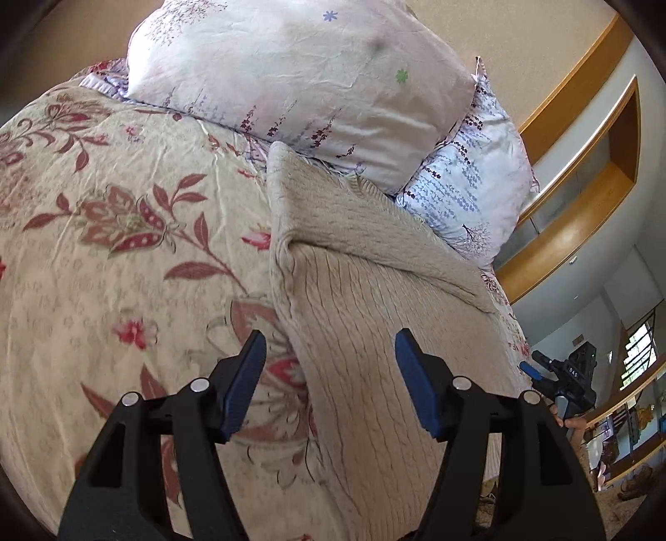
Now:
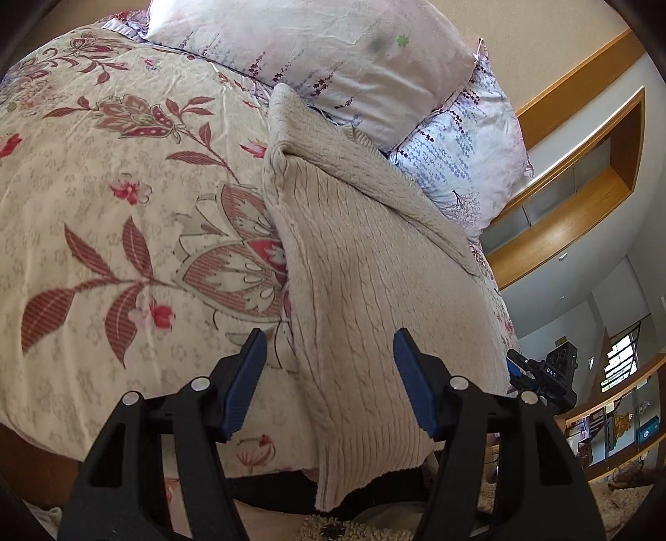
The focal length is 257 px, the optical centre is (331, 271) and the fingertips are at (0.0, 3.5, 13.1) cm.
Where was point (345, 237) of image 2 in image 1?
[362, 334]
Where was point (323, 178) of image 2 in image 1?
[333, 263]
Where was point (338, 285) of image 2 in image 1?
[359, 393]
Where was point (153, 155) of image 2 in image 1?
[150, 276]
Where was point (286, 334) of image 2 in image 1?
[315, 452]
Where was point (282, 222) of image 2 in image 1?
[298, 344]
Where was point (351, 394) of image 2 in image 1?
[375, 489]
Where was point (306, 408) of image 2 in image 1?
[337, 508]
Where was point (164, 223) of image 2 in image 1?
[179, 367]
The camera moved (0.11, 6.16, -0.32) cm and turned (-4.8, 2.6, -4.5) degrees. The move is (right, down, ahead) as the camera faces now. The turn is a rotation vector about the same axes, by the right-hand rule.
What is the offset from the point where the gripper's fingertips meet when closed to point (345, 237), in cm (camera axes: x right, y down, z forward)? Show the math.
In image 1: (362, 334)
Lens distortion: small
Corrected for the turn = (362, 334) rotated by (4.8, -2.6, 4.5) degrees = (346, 313)
Shift in y = 313 − 237 = 76 px
Pixels from centre = 313 − 271 = 42 px
Depth = (focal length × move down − pixels from centre × move ahead) ÷ shift = (257 × 6.16 − 42 × (-0.32)) ÷ 76 = (1583.12 − (-13.44)) ÷ 76 = 1596.56 ÷ 76 = 21.0 cm
Right of the camera = (x − centre x) × depth ÷ focal length = (345 − 331) × 21.0 ÷ 257 = 1.1 cm
Down from the camera = (y − centre y) × depth ÷ focal length = (237 − 271) × 21.0 ÷ 257 = -2.8 cm
From the fingertips = (right, down, depth) − fingertips = (1.1, -2.8, 21.0) − (0.0, 3.5, 13.1) = (1.1, -6.3, 7.9) cm
Would closing now pinch that exact spot? no
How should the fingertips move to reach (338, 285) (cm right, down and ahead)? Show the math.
In image 1: (359, 393)
Lens distortion: too large to triangulate
Depth ≈ 16.8 cm
Right of the camera = (x − centre x) × depth ÷ focal length = (338 − 331) × 16.8 ÷ 257 = 0.5 cm
Down from the camera = (y − centre y) × depth ÷ focal length = (285 − 271) × 16.8 ÷ 257 = 0.9 cm
From the fingertips = (right, down, depth) − fingertips = (0.5, 0.9, 16.8) − (0.0, 3.5, 13.1) = (0.5, -2.6, 3.7) cm
Would closing now pinch that exact spot? no
